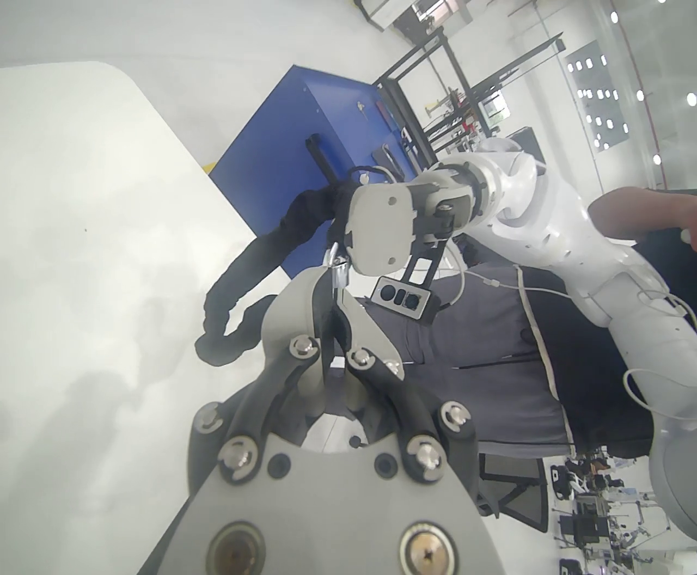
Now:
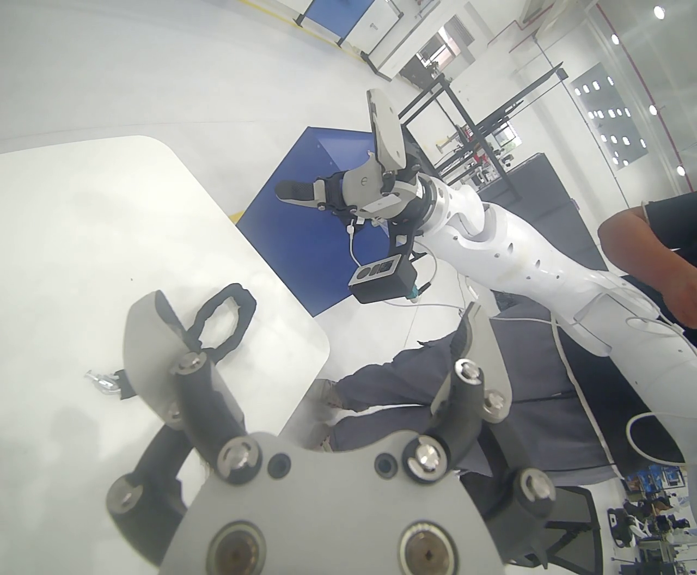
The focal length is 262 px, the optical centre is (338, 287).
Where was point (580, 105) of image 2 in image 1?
[571, 82]
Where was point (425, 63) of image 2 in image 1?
[420, 16]
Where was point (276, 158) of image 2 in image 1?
[254, 104]
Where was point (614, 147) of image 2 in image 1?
[597, 129]
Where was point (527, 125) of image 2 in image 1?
[517, 97]
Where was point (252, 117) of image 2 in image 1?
[228, 55]
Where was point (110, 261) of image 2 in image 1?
[60, 207]
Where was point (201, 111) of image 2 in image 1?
[169, 44]
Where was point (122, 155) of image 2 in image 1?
[74, 83]
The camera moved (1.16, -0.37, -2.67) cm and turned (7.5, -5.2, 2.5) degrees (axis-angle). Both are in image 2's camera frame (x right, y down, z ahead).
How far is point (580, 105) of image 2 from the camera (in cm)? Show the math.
Same point in image 1: (571, 82)
Lens distortion: too large to triangulate
Estimated depth ~ 467.3 cm
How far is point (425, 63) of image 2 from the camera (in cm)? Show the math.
Same point in image 1: (420, 16)
Lens distortion: too large to triangulate
Estimated depth ~ 586.8 cm
